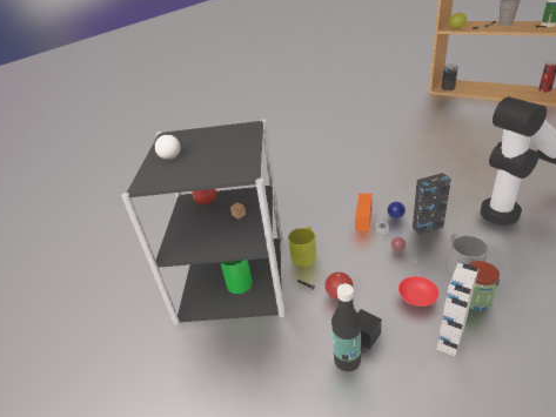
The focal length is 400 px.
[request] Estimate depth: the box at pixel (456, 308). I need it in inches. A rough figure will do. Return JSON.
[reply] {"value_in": 32}
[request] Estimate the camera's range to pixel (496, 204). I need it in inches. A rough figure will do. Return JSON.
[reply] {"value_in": 48}
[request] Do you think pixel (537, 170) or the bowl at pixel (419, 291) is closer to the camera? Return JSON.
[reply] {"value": "bowl at pixel (419, 291)"}
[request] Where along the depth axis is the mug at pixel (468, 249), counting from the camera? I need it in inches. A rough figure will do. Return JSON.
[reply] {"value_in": 44}
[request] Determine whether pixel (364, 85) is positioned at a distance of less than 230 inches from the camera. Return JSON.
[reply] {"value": true}
